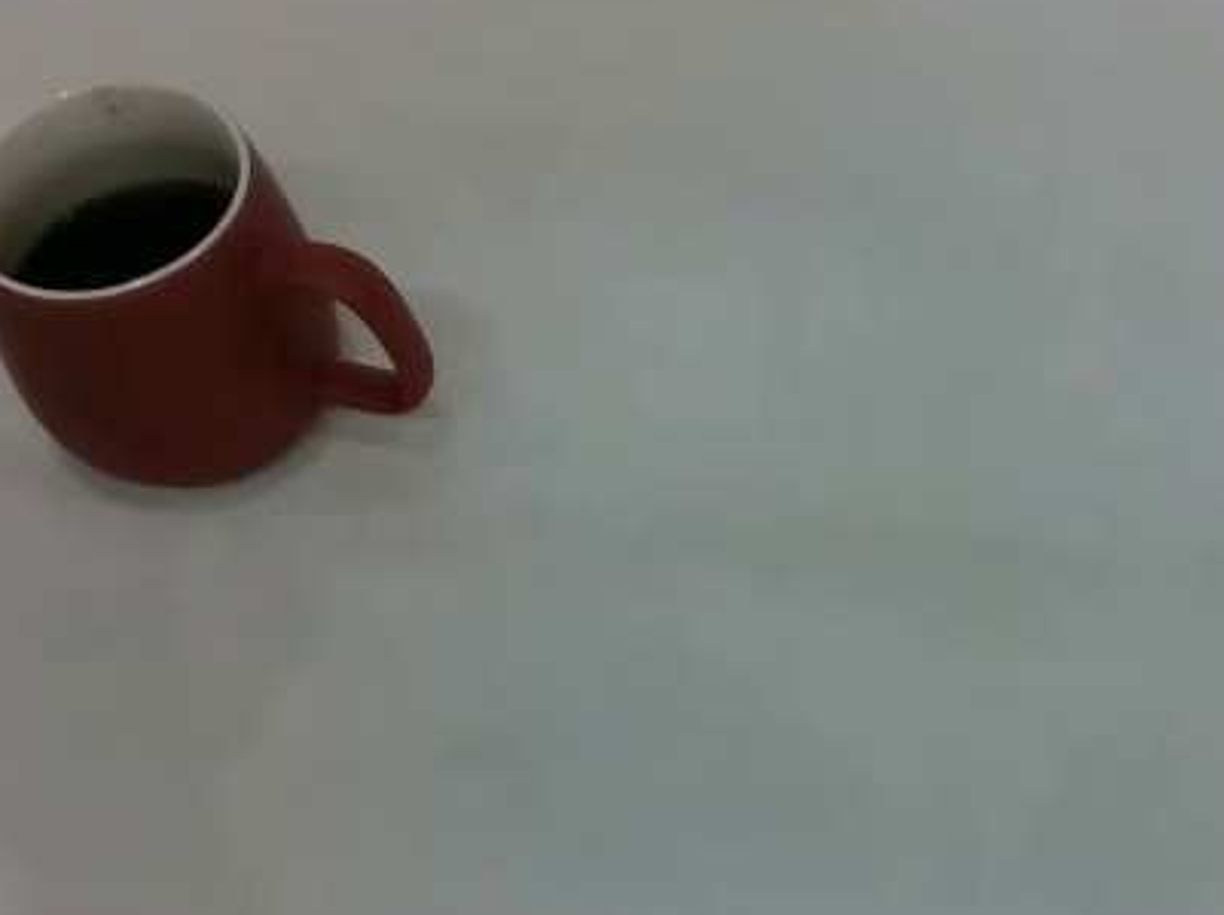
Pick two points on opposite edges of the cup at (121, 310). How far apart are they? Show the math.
Actual size: about 9.5 cm
Edge pixels: (6, 368), (298, 222)
Size in the image = sqrt((298 - 6)^2 + (368 - 222)^2) = 326 px
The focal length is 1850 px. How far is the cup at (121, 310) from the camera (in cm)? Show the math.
Distance from the camera = focal length * actual size / size in the image = 1850 * 9.5 / 326 = 53.9 cm
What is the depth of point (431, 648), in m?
0.548
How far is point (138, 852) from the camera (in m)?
0.515
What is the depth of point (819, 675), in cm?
54.5
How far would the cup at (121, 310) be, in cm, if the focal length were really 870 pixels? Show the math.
Distance from the camera = focal length * actual size / size in the image = 870 * 9.5 / 326 = 25.4 cm
